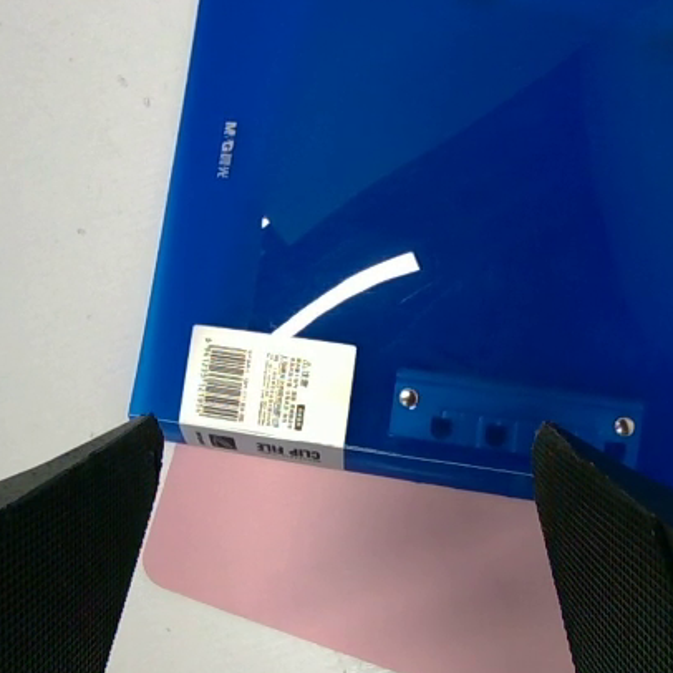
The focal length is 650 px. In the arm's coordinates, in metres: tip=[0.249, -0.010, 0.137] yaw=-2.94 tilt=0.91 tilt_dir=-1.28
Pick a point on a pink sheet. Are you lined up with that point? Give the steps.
Pink sheet: pixel (370, 549)
Where the gripper would land if lowered straight down: (386, 405)
Offset right in the image: about -0.008 m
Offset up in the image: about -0.062 m
Image right, in the arm's axes = (cos(yaw), sin(yaw)) = (cos(-2.94), sin(-2.94)) = (-0.980, -0.200)
Image up, in the arm's axes = (-sin(yaw), cos(yaw)) = (0.200, -0.980)
Move = offset right * image right + offset up * image up = -0.008 * (-0.980, -0.200) + (-0.062) * (0.200, -0.980) = (-0.005, 0.062) m
Target = tip + move = (0.249, -0.010) + (-0.005, 0.062) = (0.244, 0.052) m
Length of the move = sqrt((-0.005)^2 + 0.062^2) = 0.062 m
Lined up (within 0.02 m)? 0.062 >= 0.02, so no
